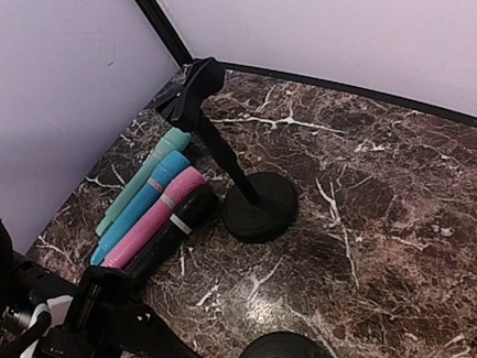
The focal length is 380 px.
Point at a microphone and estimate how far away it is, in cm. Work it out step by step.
Location: (174, 163)
Edges: (91, 255), (182, 155)
Span in the image = √((182 - 91)² + (255 - 155)²) = 135 px
Real span ≈ 22.5 cm
Depth = focal length · real span / span in the image = 380 · 22.5 / 135 = 63.3 cm
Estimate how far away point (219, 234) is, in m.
0.53
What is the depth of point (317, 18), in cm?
53.7
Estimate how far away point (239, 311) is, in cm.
45.3
